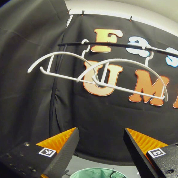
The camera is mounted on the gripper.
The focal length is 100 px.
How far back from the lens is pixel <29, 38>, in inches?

18.9 in.

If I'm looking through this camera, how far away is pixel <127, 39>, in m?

0.756 m.

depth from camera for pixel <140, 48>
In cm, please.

27.5 cm.

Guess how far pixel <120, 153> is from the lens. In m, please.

0.810 m.

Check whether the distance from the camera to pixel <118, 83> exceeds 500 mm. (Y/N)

Y.

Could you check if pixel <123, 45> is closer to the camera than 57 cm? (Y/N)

Y.

